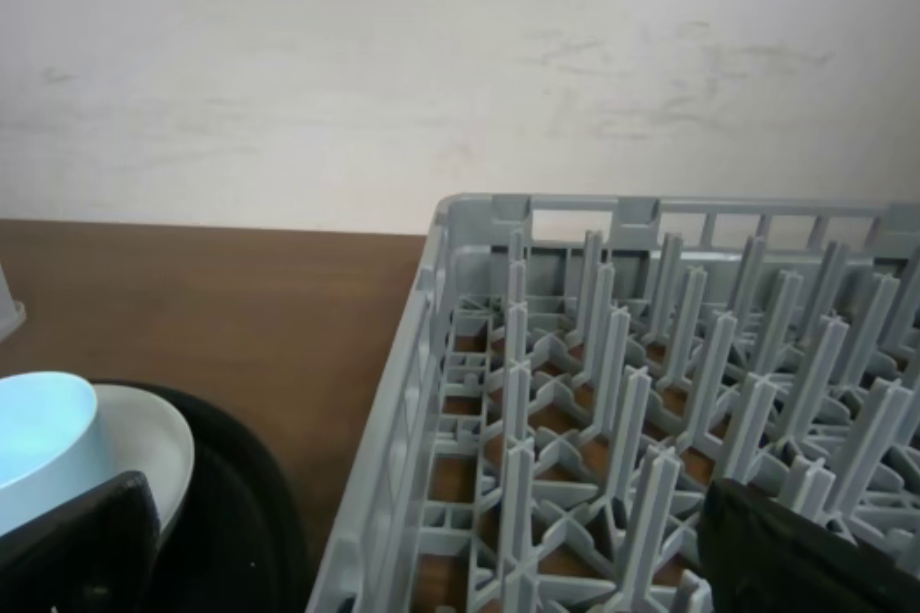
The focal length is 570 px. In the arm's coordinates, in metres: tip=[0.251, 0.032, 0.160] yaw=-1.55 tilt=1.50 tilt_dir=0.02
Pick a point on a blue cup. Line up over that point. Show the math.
Blue cup: at (2, 454)
Going straight down, the gripper lands: below the image
Offset right in the image: about -0.203 m
Offset up in the image: about 0.131 m
Image right, in the arm's axes = (cos(yaw), sin(yaw)) = (cos(-1.55), sin(-1.55)) = (0.021, -1.000)
Image up, in the arm's axes = (-sin(yaw), cos(yaw)) = (1.000, 0.021)
Move = offset right * image right + offset up * image up = -0.203 * (0.021, -1.000) + 0.131 * (1.000, 0.021) = (0.127, 0.206) m
Goal = tip + move = (0.251, 0.032) + (0.127, 0.206) = (0.378, 0.238) m
Distance to move = sqrt(0.127^2 + 0.206^2) = 0.242 m
Lined up before moving (within 0.02 m)? 0.242 >= 0.02, so no
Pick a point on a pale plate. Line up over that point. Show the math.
Pale plate: at (142, 421)
Going straight down, the gripper lands: below the image
Offset right in the image: about -0.184 m
Offset up in the image: about 0.209 m
Image right, in the arm's axes = (cos(yaw), sin(yaw)) = (cos(-1.55), sin(-1.55)) = (0.021, -1.000)
Image up, in the arm's axes = (-sin(yaw), cos(yaw)) = (1.000, 0.021)
Move = offset right * image right + offset up * image up = -0.184 * (0.021, -1.000) + 0.209 * (1.000, 0.021) = (0.205, 0.188) m
Goal = tip + move = (0.251, 0.032) + (0.205, 0.188) = (0.456, 0.220) m
Distance to move = sqrt(0.205^2 + 0.188^2) = 0.278 m
Lined up before moving (within 0.02 m)? 0.278 >= 0.02, so no
